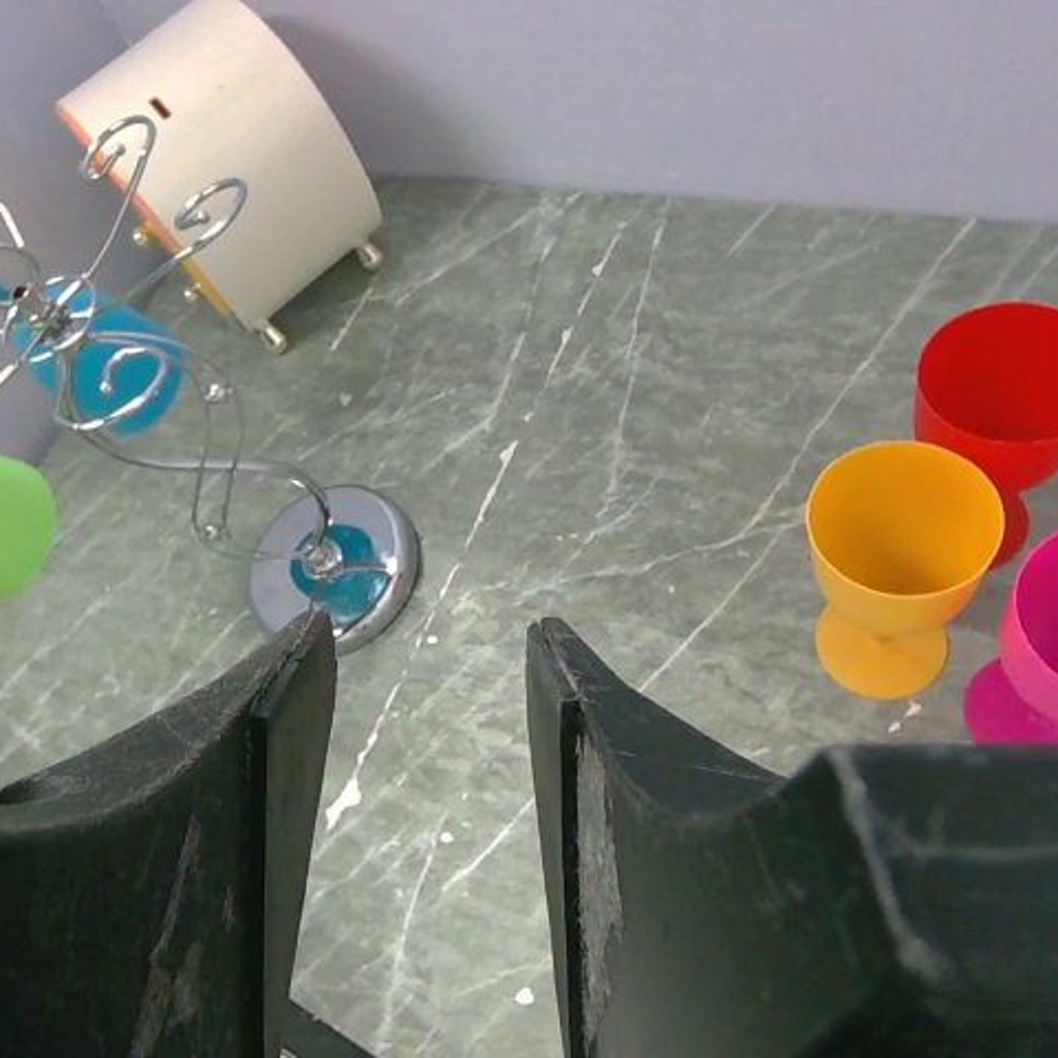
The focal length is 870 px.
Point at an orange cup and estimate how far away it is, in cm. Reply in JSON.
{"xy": [904, 523], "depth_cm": 45.4}
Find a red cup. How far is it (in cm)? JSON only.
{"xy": [1017, 375], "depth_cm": 45.5}
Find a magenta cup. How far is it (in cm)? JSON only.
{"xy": [1043, 699], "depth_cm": 37.4}
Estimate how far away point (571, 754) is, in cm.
9.0
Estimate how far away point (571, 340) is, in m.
0.73
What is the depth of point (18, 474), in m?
0.47
